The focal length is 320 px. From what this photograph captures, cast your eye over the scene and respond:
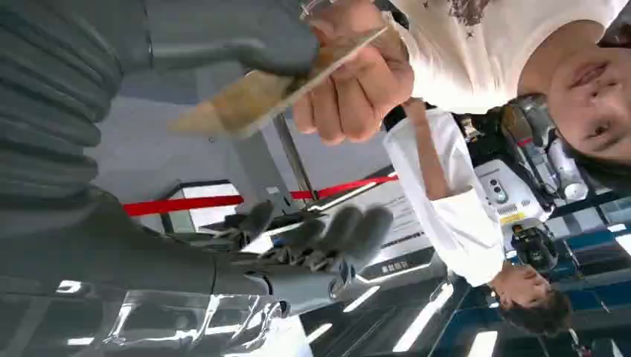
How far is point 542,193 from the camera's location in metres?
1.420

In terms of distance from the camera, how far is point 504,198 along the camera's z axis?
57.14 inches

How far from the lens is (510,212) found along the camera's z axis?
1.446 meters

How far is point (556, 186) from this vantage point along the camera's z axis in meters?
1.378

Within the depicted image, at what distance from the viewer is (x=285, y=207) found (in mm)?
1288

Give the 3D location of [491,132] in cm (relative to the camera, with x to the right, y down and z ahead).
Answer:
(83.5, -22.9, 152.4)

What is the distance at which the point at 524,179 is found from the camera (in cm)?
142.4

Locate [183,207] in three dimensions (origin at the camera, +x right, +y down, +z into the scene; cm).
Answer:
(-48.2, 9.8, 116.9)

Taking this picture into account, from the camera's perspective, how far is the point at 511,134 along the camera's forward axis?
1.472 meters

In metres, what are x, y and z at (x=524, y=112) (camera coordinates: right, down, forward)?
(0.929, -0.305, 1.424)

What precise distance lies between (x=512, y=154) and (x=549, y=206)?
0.907 ft

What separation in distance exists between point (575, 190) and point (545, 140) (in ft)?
0.786

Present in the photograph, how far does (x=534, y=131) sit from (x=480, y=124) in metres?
0.228

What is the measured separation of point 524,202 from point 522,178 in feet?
0.349

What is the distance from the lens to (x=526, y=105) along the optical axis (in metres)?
1.413

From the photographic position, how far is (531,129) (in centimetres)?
140.8
